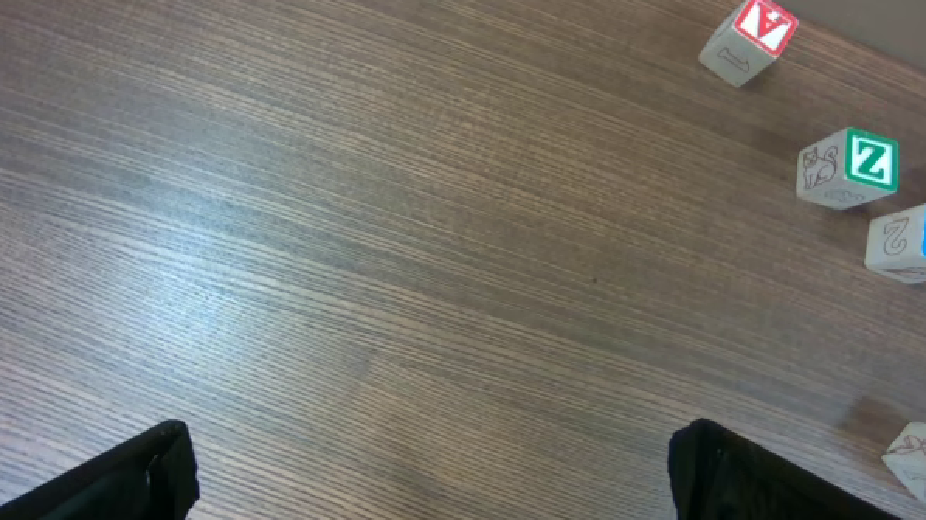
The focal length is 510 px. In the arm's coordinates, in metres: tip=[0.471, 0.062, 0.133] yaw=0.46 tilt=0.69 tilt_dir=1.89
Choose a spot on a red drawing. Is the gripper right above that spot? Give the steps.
Red drawing: pixel (767, 22)
Spot straight below the gripper: (404, 410)
Offset right in the picture ≈ 0.186 m
Offset up in the picture ≈ 0.200 m
Picture right, in the arm's axes = (cos(yaw), sin(yaw)) = (cos(0.46), sin(0.46)) = (0.896, 0.444)
Picture up, in the arm's axes = (-sin(yaw), cos(yaw)) = (-0.444, 0.896)
Move = offset right * picture right + offset up * picture up = 0.186 * (0.896, 0.444) + 0.200 * (-0.444, 0.896) = (0.078, 0.262) m
Goal = tip + move = (0.471, 0.062) + (0.078, 0.262) = (0.549, 0.324) m
Distance to move = sqrt(0.078^2 + 0.262^2) = 0.273 m
Lined up (within 0.02 m)? 0.273 >= 0.02, so no
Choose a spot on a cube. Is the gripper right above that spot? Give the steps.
Cube: pixel (745, 45)
Spot straight below the gripper: (404, 410)
Offset right in the picture ≈ 0.176 m
Offset up in the picture ≈ 0.188 m
Picture right, in the arm's axes = (cos(yaw), sin(yaw)) = (cos(0.46), sin(0.46)) = (0.896, 0.444)
Picture up, in the arm's axes = (-sin(yaw), cos(yaw)) = (-0.444, 0.896)
Move = offset right * picture right + offset up * picture up = 0.176 * (0.896, 0.444) + 0.188 * (-0.444, 0.896) = (0.074, 0.247) m
Goal = tip + move = (0.471, 0.062) + (0.074, 0.247) = (0.545, 0.309) m
Distance to move = sqrt(0.074^2 + 0.247^2) = 0.258 m
Lined up (within 0.02 m)? 0.258 >= 0.02, so no
